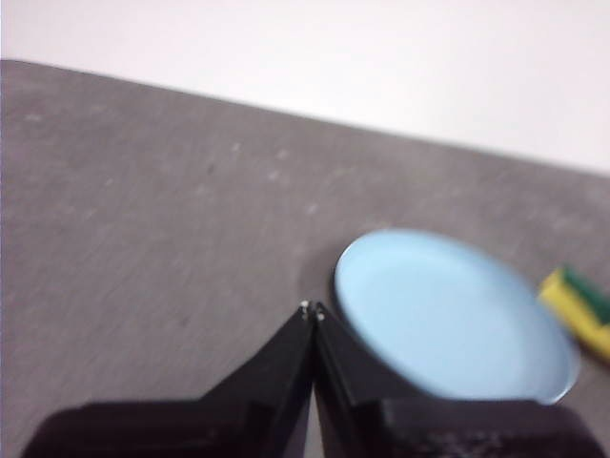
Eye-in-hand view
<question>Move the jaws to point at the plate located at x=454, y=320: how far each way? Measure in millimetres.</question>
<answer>Go 124 mm to the right and 136 mm down.</answer>
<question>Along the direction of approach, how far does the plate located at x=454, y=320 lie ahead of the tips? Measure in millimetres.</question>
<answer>Around 214 mm forward.</answer>
